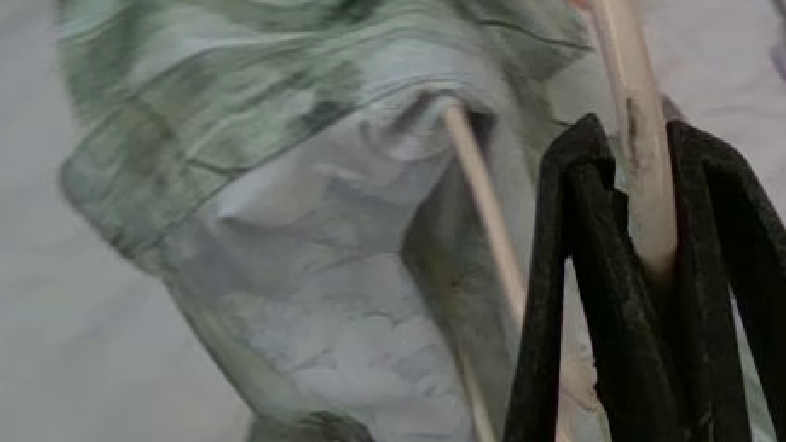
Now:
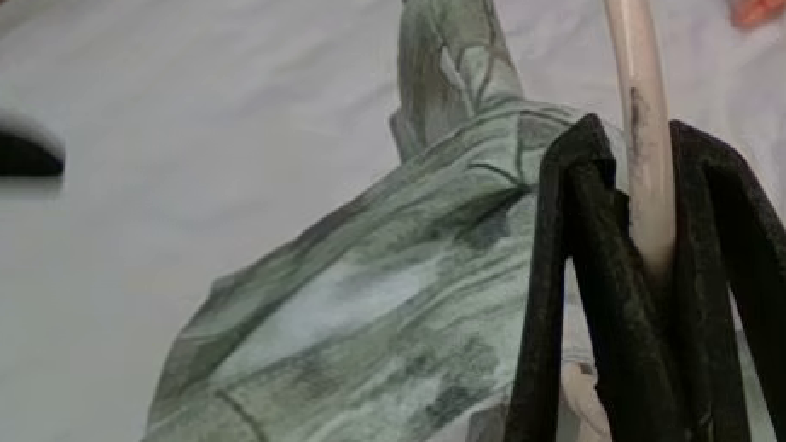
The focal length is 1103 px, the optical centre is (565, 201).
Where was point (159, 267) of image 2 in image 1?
[14, 296]
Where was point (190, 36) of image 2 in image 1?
[28, 65]
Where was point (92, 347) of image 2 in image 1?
out of view
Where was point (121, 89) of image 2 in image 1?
out of view
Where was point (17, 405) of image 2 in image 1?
out of view
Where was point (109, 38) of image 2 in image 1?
out of view
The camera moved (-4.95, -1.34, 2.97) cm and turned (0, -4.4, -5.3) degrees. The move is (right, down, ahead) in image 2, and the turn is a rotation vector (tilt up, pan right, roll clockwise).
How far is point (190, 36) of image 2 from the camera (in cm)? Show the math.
In image 1: (28, 65)
Lens distortion: small
With the camera's turn undone = (28, 65) rotated by (0, 4.4, 5.3) degrees = (143, 26)
Shift in x = 143 − 190 = -47 px
Pixels from centre = 143 − 565 = -422 px
Depth = (focal length × move right − pixels from centre × move ahead) ÷ shift = (1103 × (-4.95) − (-422) × 2.97) ÷ (-47) = (-5459.85 − (-1253.34)) ÷ (-47) = -4206.51 ÷ (-47) = 89.5 cm
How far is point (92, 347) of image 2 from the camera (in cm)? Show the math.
In image 1: out of view, so can't triangulate
Estimated depth ≈ 77.9 cm
